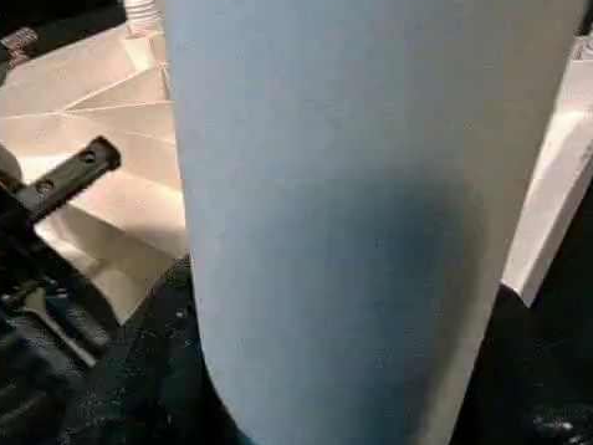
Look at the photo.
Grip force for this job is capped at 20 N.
camera to the spot at pixel [234, 415] longer than camera to the spot at pixel [407, 45]? Write 1 for yes and 0 for no. 1
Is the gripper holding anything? Unclear; no grip contact is visible.
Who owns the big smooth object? Can't tell from the photo.
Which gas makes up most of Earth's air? Nitrogen.
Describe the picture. A large, smooth, pale blue-grey object with a rounded lower end fills the middle of a close-up view, with off-white parts and dark areas around it.
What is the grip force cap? The grip force is capped at 20 N.
Compute the depth of the point at [372, 168] in camera coordinates. Roughly is fine. About 5 centimetres.
